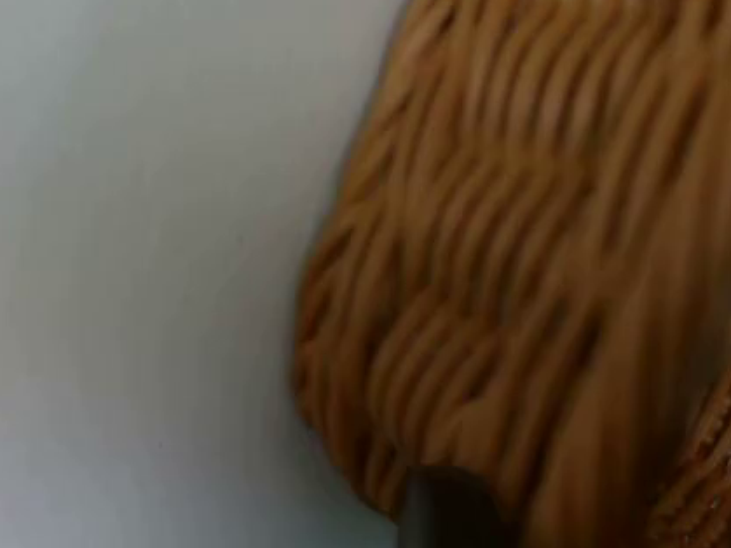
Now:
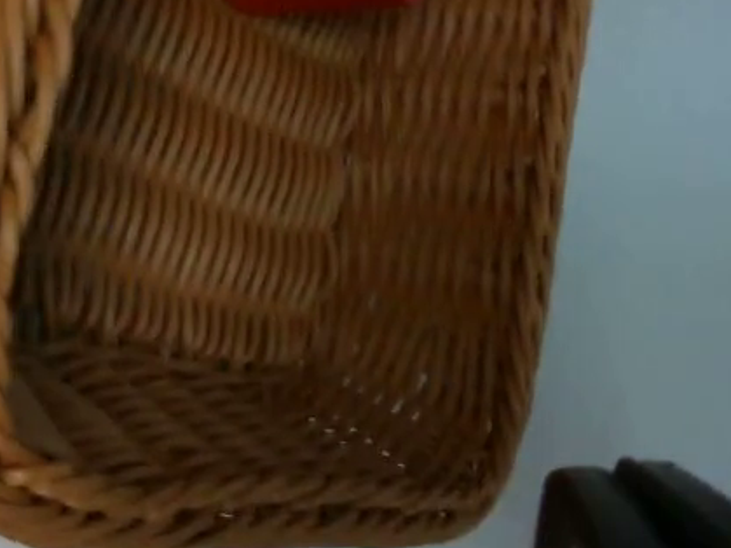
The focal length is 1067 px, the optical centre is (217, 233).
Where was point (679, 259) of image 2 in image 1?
out of view
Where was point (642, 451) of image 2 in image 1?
out of view
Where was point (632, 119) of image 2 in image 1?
out of view
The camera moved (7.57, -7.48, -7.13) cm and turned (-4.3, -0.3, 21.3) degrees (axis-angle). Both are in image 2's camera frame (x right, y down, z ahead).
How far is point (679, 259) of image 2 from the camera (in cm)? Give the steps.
Match in image 1: out of view, so can't triangulate
Depth by eye ≈ 53.8 cm
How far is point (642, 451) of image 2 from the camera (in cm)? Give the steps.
Match in image 1: out of view, so can't triangulate
Depth by eye ≈ 51.5 cm
